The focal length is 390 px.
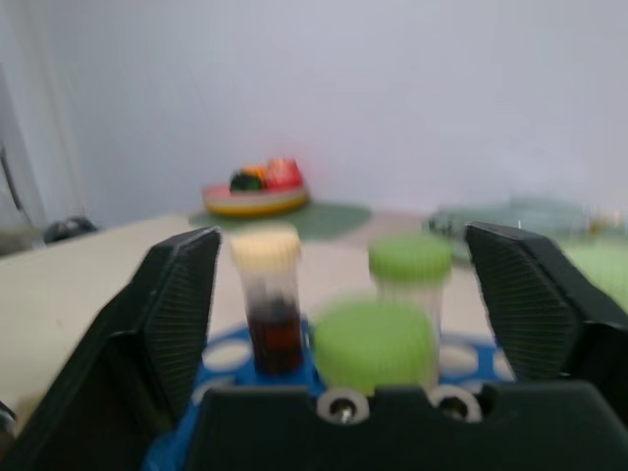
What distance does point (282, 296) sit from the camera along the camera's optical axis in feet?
0.603

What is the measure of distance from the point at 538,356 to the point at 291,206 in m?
0.649

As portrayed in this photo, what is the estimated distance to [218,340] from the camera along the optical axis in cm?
23.2

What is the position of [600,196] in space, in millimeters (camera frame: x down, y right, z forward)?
(-48, 356, 474)

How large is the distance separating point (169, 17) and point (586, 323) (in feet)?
3.234

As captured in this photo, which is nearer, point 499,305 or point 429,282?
point 499,305

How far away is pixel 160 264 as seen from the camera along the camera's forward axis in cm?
7.5

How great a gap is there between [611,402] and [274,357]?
14.9 centimetres

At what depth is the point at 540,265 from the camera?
0.237ft

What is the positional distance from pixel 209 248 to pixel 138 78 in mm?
1036

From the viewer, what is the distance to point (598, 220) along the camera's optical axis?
0.383 m

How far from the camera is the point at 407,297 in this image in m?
0.158

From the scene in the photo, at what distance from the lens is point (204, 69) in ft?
2.713

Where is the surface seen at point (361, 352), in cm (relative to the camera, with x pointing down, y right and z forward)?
(3.1, 1.4, 10.2)

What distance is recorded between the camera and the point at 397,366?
9.8cm

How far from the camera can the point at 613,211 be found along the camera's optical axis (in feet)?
1.541

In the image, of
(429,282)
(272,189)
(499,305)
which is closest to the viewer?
(499,305)

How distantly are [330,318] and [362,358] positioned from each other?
2.1 centimetres

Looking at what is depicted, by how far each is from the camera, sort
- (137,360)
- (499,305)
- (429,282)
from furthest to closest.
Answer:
(429,282)
(499,305)
(137,360)

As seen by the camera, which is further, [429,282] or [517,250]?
[429,282]

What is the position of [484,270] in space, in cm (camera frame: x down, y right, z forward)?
(0.9, 4.3, 9.6)

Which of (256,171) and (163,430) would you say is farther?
(256,171)

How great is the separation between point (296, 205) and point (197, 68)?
1.291ft
